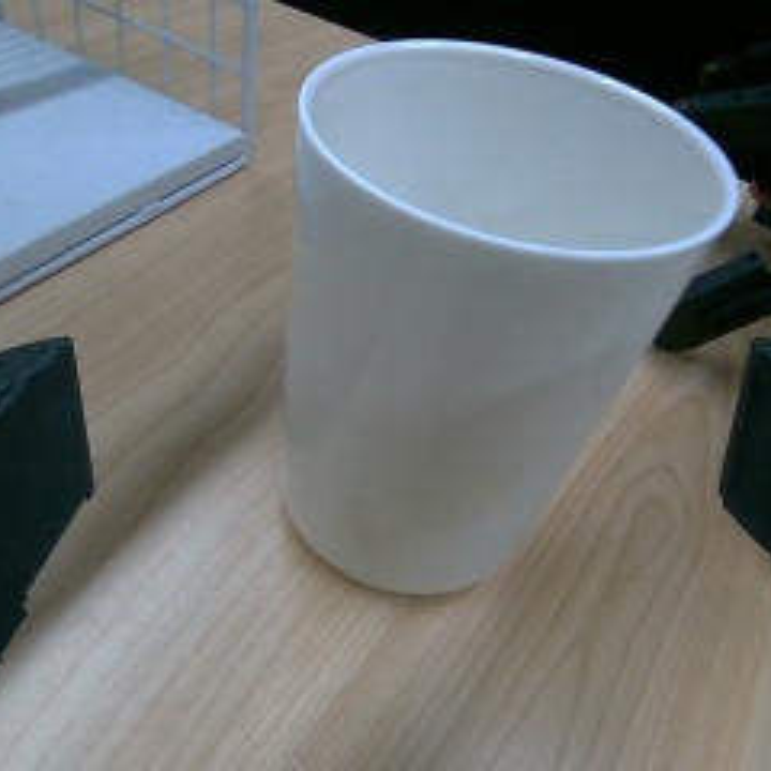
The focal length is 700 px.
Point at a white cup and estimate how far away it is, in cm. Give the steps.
Position in the image: (518, 200)
Opposite edges: (495, 568), (523, 52)
Span in pixels = √((523 - 495)² + (568 - 52)²) = 517 px
Real span ≈ 11.1 cm
Distance from the camera = focal length · real span / span in pixels = 700 · 11.1 / 517 = 15.0 cm
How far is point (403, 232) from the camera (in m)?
0.098
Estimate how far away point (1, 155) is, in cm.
24.5
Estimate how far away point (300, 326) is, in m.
0.131
